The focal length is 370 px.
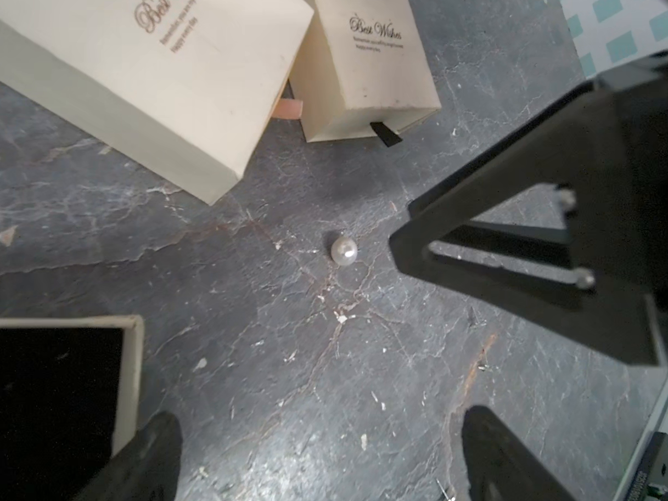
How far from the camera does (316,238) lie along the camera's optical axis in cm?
18.7

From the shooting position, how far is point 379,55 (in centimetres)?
18.7

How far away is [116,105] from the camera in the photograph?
0.111 m

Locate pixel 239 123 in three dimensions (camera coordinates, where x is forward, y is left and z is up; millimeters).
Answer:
(130, 34, 43)

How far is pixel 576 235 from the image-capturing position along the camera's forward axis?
103 millimetres

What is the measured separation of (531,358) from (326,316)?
19.1 centimetres

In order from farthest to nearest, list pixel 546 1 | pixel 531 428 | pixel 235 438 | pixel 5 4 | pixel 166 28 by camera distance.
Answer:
1. pixel 546 1
2. pixel 531 428
3. pixel 235 438
4. pixel 166 28
5. pixel 5 4

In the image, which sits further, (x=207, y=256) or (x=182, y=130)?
(x=207, y=256)

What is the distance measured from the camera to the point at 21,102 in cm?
12.0

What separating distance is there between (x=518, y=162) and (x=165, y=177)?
127 millimetres

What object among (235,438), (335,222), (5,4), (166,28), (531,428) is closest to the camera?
(5,4)

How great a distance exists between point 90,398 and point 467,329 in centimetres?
21.4

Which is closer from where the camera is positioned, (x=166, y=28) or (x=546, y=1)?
(x=166, y=28)

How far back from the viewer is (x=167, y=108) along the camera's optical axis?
0.376 feet

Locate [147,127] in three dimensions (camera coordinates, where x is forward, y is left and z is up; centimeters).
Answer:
(11.6, 6.1, 3.8)

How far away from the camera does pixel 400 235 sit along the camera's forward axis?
0.477 feet

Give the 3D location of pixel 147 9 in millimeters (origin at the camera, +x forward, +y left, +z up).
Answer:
(116, 63, 76)

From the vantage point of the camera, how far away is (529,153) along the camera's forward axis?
10.3 cm

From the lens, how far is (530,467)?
0.253ft

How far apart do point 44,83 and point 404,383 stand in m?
0.199

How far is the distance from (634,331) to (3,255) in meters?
0.185

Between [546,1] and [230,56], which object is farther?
[546,1]
